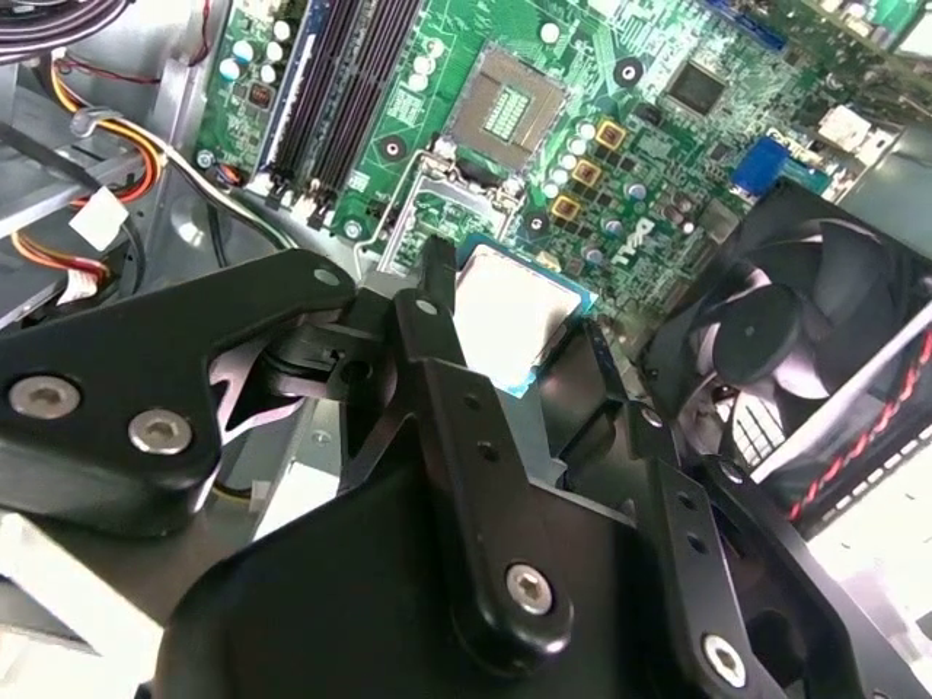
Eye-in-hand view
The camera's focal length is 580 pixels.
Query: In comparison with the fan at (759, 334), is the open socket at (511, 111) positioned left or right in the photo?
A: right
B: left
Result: B: left
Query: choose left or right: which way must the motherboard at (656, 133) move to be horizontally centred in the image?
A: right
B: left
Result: B: left
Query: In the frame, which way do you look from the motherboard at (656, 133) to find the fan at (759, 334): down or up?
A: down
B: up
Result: A: down
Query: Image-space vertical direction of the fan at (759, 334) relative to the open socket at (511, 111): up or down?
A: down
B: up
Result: A: down
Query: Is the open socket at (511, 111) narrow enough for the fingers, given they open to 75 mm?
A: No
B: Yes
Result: B: Yes
